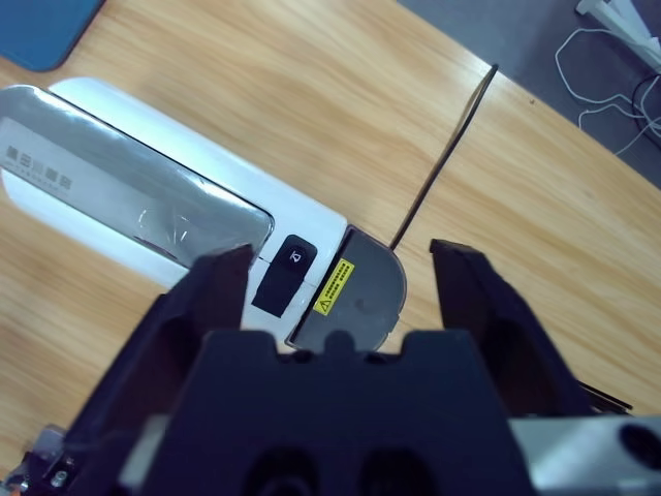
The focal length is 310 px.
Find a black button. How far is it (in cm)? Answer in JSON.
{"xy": [281, 283], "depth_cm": 17.8}
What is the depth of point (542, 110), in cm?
42.9
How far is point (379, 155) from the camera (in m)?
0.405
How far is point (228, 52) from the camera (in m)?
0.379
